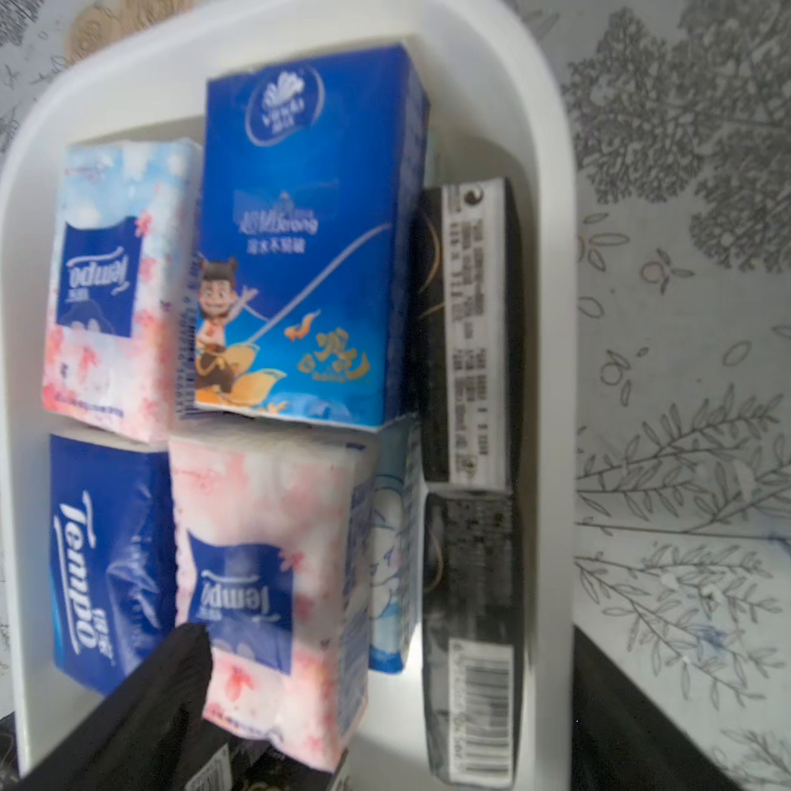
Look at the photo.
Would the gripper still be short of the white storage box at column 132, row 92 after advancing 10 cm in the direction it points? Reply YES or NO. NO.
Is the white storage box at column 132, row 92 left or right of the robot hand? Left.
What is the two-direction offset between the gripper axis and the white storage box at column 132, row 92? Left 6.7 cm, then up 10.2 cm.
